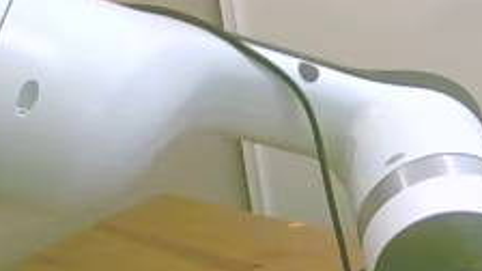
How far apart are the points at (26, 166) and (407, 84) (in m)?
0.253
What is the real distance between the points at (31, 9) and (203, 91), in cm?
12.1
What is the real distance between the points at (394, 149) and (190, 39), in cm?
13.2
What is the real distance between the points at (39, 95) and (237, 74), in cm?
14.9
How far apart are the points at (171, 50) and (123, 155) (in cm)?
6.0
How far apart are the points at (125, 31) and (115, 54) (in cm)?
2.0
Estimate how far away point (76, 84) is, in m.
0.355
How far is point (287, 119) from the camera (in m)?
0.506
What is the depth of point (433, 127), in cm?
48.5
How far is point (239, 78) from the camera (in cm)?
47.9
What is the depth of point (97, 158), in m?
0.367
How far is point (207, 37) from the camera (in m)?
0.458
